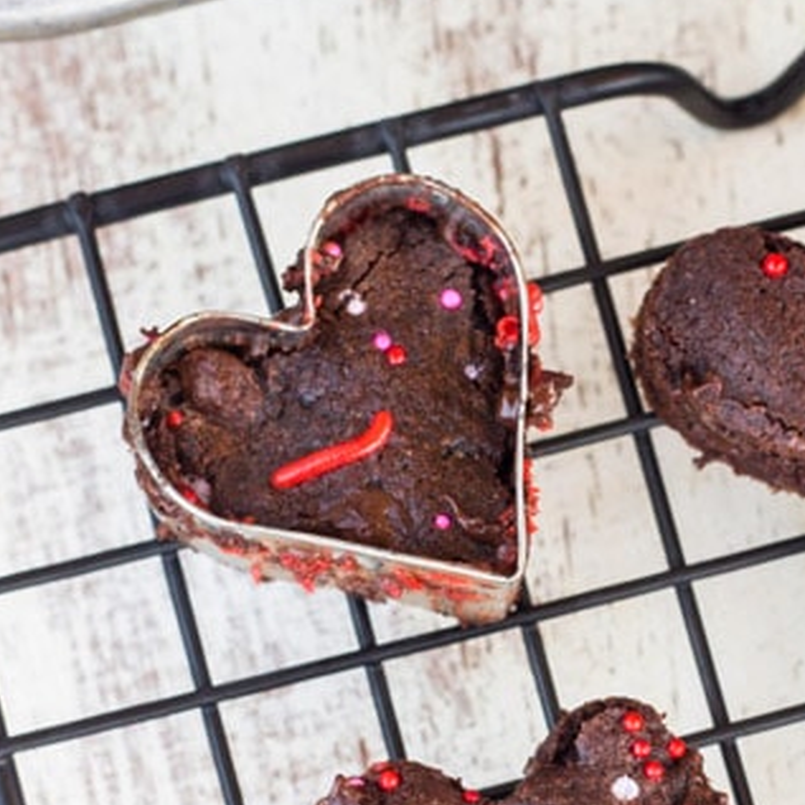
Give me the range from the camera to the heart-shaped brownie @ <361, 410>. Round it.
12 inches
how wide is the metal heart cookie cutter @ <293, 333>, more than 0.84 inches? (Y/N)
Y
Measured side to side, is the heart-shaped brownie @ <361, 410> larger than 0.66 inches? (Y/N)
Y
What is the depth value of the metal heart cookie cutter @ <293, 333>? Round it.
12 inches
